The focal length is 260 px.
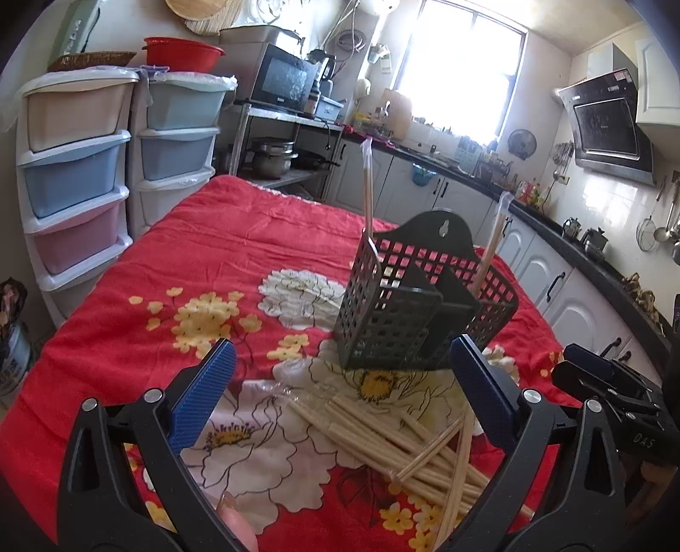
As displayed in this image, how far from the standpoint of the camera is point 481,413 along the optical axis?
0.233 ft

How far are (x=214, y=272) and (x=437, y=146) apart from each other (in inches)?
95.01

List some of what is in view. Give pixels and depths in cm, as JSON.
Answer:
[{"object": "red flowered cloth", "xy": [128, 339], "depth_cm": 18.8}]

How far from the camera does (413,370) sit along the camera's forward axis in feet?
0.86

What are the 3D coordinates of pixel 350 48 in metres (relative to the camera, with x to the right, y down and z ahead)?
(0.095, -1.827, 1.571)

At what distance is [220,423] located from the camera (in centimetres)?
15.7

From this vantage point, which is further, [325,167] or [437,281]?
[325,167]

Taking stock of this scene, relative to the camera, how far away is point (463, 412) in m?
0.22

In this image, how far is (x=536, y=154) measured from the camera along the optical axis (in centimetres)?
177.4

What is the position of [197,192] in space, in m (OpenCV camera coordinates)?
(-0.305, -0.170, 0.490)

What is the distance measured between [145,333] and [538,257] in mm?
1280

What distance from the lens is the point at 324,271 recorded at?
1.243 ft

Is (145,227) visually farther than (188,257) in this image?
Yes

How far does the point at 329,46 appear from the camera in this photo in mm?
1571

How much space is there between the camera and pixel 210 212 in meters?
0.43

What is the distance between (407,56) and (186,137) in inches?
95.09

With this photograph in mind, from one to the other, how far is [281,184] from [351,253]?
1022 mm

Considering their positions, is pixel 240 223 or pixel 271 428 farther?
pixel 240 223
